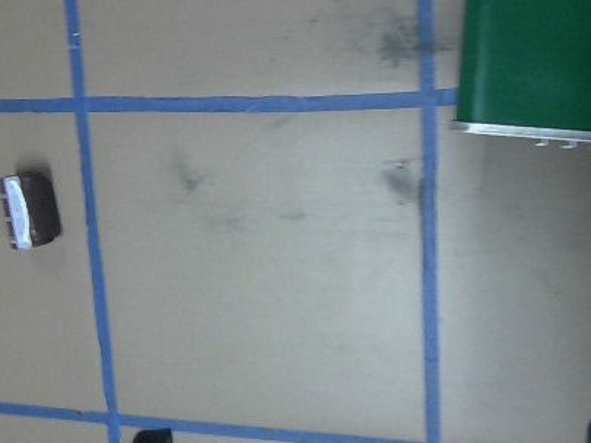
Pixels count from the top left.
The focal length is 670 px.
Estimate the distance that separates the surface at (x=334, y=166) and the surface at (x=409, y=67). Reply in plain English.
About 8.0 centimeters, straight-line.
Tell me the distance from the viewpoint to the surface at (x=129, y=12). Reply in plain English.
Somewhere near 45.6 centimeters.
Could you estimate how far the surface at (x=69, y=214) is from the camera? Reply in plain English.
Somewhere near 50.0 centimeters.
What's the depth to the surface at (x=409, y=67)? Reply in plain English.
That's 41.5 centimeters.
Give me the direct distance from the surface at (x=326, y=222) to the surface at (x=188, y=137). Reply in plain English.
Somewhere around 11.1 centimeters.
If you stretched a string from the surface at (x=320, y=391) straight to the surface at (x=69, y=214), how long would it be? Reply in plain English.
The distance is about 22.2 centimeters.
